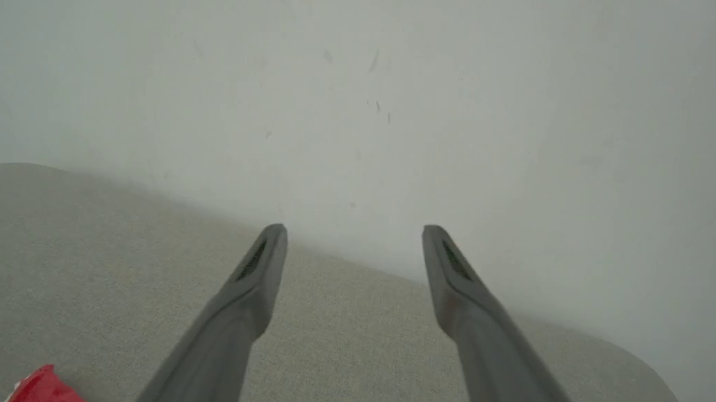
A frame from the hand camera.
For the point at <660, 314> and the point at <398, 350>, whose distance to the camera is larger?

The point at <660, 314>.

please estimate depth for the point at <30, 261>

Approximately 35.9cm.

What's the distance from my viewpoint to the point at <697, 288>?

Approximately 44.8cm.

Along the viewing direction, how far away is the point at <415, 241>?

Approximately 52.3cm.

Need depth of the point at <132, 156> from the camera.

Approximately 59.3cm.

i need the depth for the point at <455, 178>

Approximately 46.4cm.

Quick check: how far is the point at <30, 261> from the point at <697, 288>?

Approximately 82.4cm.

